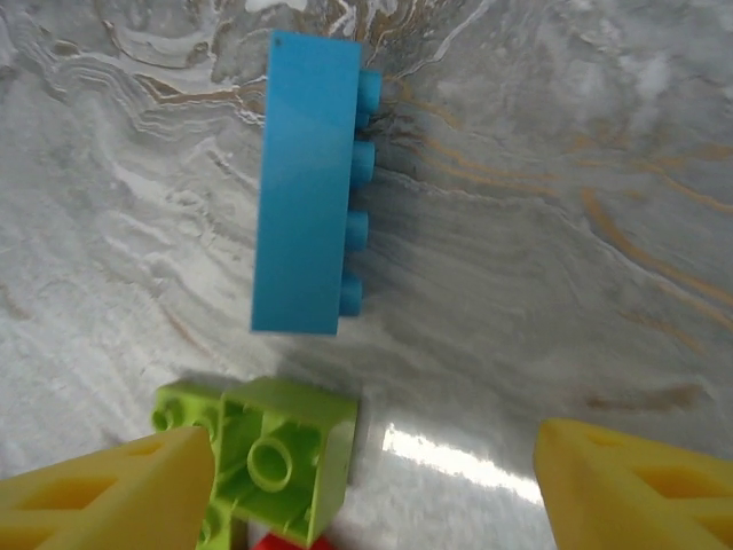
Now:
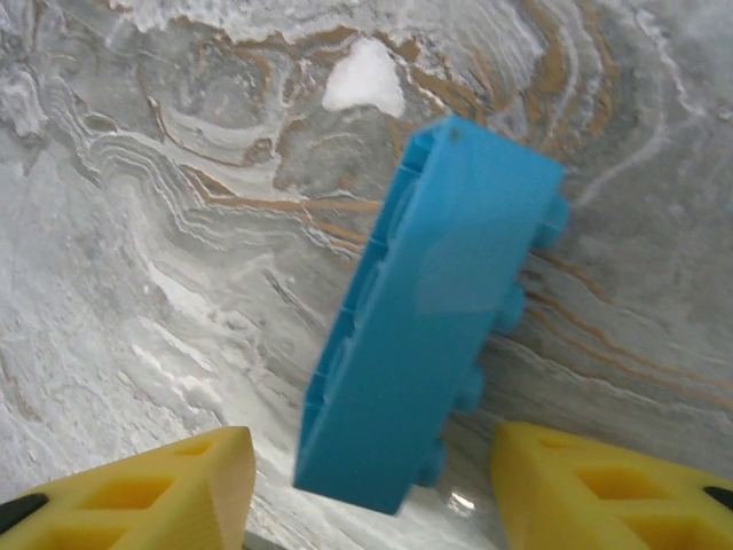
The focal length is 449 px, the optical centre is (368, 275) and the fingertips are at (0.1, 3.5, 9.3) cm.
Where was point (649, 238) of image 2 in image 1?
[485, 76]
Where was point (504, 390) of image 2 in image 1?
[392, 212]
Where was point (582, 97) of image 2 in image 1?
out of view
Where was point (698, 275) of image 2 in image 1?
[518, 98]
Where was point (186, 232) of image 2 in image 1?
[142, 130]
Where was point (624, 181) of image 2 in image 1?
[466, 36]
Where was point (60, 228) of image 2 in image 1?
[34, 146]
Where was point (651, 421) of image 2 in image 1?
[494, 215]
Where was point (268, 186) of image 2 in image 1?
[207, 81]
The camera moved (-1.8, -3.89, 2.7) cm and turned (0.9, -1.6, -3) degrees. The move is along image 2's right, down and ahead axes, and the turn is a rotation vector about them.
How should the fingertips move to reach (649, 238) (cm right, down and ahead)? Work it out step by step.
Same point in image 1: (485, 76)
Lens distortion: small
With the camera's turn undone = (485, 76) rotated by (-0.9, 1.6, 3) degrees = (508, 90)
Disparity in y = 90 − 238 = -148 px
Pixels from centre = 90 − 275 = -185 px
Depth = (focal length × move down − pixels from centre × move ahead) ÷ disparity = (449 × (-3.89) − (-185) × 2.7) ÷ (-148) = (-1746.61 − (-499.5)) ÷ (-148) = -1247.11 ÷ (-148) = 8.4 cm
Right of the camera = (x − centre x) × depth ÷ focal length = (649 − 368) × 8.4 ÷ 449 = 5.3 cm
Down from the camera = (y − centre y) × depth ÷ focal length = (238 − 275) × 8.4 ÷ 449 = -0.7 cm
From the fingertips = (right, down, depth) − fingertips = (5.3, -0.7, 8.4) − (0.1, 3.5, 9.3) = (5.2, -4.2, -0.9) cm
Would closing now pinch that exact spot? no
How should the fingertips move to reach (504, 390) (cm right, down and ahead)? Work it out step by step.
Same point in image 1: (392, 212)
Lens distortion: small
With the camera's turn undone = (392, 212) rotated by (-0.9, 1.6, 3) degrees = (408, 221)
Disparity in y = 221 − 390 = -169 px
Pixels from centre = 221 − 275 = -54 px
Depth = (focal length × move down − pixels from centre × move ahead) ÷ disparity = (449 × (-3.89) − (-54) × 2.7) ÷ (-169) = (-1746.61 − (-145.8)) ÷ (-169) = -1600.81 ÷ (-169) = 9.5 cm
Right of the camera = (x − centre x) × depth ÷ focal length = (504 − 368) × 9.5 ÷ 449 = 2.9 cm
Down from the camera = (y − centre y) × depth ÷ focal length = (390 − 275) × 9.5 ÷ 449 = 2.4 cm
From the fingertips = (right, down, depth) − fingertips = (2.9, 2.4, 9.5) − (0.1, 3.5, 9.3) = (2.8, -1.1, 0.2) cm
Would closing now pinch that exact spot? maybe
